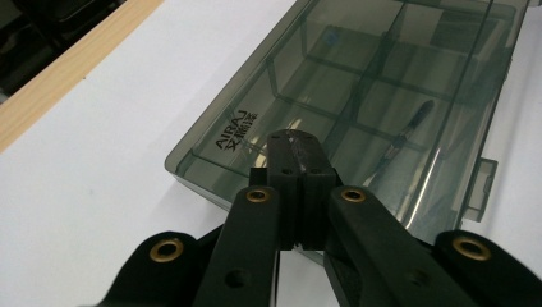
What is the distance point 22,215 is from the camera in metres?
0.204

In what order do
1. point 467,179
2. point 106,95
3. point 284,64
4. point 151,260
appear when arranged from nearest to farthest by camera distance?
point 151,260 → point 467,179 → point 284,64 → point 106,95

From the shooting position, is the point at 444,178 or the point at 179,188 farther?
the point at 179,188

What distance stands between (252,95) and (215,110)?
0.113 feet

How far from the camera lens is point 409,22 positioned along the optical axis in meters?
0.215

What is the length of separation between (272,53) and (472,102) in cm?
14.3

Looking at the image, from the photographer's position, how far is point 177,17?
0.980 feet

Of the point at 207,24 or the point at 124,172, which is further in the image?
the point at 207,24

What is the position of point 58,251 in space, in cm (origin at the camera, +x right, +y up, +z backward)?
(-14.4, -6.6, -18.6)

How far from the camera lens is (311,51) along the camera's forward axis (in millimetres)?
240

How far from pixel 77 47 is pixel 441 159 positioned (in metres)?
0.407

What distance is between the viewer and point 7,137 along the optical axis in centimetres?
27.9

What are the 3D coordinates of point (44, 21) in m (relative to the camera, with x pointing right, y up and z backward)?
(-0.688, 0.402, -0.836)

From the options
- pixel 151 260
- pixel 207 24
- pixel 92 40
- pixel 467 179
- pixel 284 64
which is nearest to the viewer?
pixel 151 260

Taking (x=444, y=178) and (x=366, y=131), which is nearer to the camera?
(x=444, y=178)

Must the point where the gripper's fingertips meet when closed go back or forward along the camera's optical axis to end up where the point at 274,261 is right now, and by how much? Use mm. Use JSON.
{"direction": "back", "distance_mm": 57}

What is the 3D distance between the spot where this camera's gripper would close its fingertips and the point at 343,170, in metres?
0.080

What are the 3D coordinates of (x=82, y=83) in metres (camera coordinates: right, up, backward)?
(-0.185, 0.068, -0.270)

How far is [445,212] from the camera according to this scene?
16.0 cm

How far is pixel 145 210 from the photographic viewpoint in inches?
7.52

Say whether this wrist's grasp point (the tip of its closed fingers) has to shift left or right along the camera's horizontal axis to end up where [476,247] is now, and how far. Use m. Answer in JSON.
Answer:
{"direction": "right", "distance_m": 0.035}

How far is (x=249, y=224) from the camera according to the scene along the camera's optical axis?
0.065 metres

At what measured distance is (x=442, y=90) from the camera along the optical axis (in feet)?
0.659

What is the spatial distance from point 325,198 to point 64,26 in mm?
1064

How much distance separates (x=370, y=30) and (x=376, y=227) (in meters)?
0.228

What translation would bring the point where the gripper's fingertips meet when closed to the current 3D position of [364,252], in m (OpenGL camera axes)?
(0.009, -0.018, 0.055)

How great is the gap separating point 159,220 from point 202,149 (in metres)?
0.061
